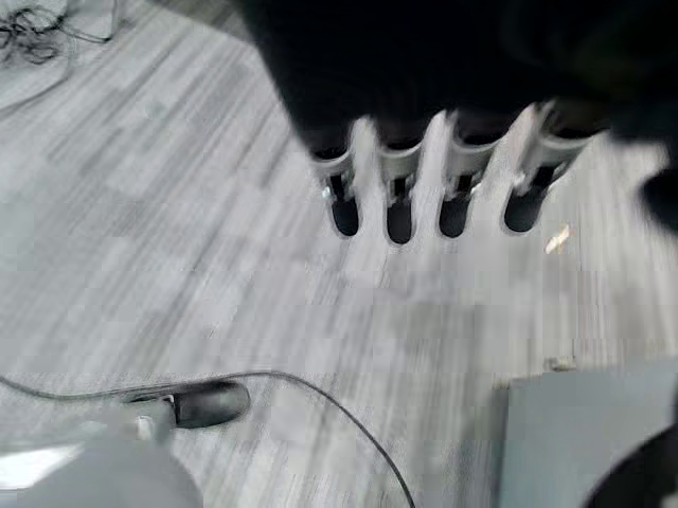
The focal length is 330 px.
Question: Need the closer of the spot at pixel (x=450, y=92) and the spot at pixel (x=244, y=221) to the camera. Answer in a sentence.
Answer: In the depth comparison of the spot at pixel (x=450, y=92) and the spot at pixel (x=244, y=221), the closer one is the spot at pixel (x=450, y=92).

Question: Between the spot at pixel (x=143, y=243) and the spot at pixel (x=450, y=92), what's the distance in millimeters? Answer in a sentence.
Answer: The direct distance between the spot at pixel (x=143, y=243) and the spot at pixel (x=450, y=92) works out to 692 mm.

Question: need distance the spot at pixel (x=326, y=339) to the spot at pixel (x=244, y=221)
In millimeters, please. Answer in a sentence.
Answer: A string stretched from the spot at pixel (x=326, y=339) to the spot at pixel (x=244, y=221) would measure 297 mm.

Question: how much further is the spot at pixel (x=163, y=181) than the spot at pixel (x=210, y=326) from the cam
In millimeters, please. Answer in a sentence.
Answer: The depth gap between the spot at pixel (x=210, y=326) and the farther spot at pixel (x=163, y=181) is 95 mm.

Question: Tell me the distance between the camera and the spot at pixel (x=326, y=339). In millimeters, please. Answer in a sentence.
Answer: In this image, the depth of the spot at pixel (x=326, y=339) is roughly 642 mm.

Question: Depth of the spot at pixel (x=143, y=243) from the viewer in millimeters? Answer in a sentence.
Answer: Seen from the camera, the spot at pixel (x=143, y=243) lies at a depth of 622 mm.

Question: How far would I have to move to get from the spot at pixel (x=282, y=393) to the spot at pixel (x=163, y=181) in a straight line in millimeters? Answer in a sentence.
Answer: From the spot at pixel (x=282, y=393) to the spot at pixel (x=163, y=181) it is 493 mm.

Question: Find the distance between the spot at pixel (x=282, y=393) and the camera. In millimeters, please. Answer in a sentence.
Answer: Relative to the camera, the spot at pixel (x=282, y=393) sits at a depth of 589 mm.

